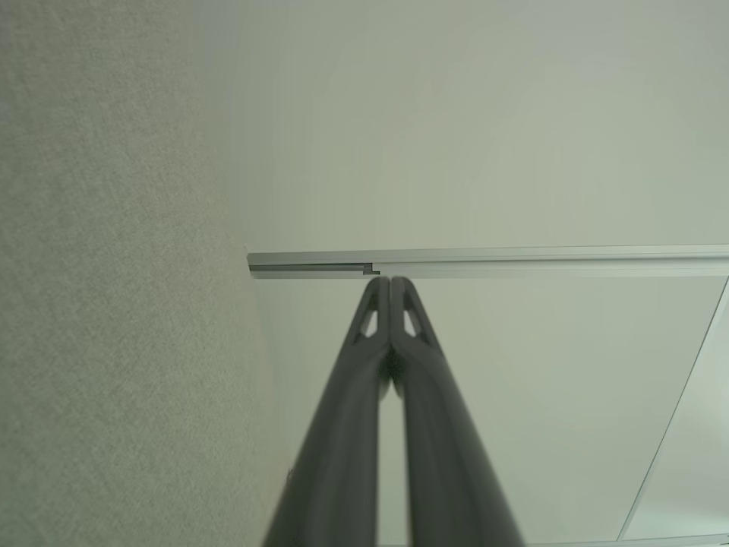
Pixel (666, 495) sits 103 cm from the camera.
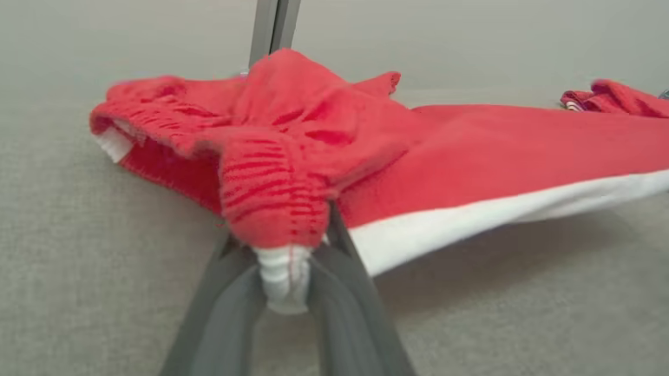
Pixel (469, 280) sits 21 cm from the camera.
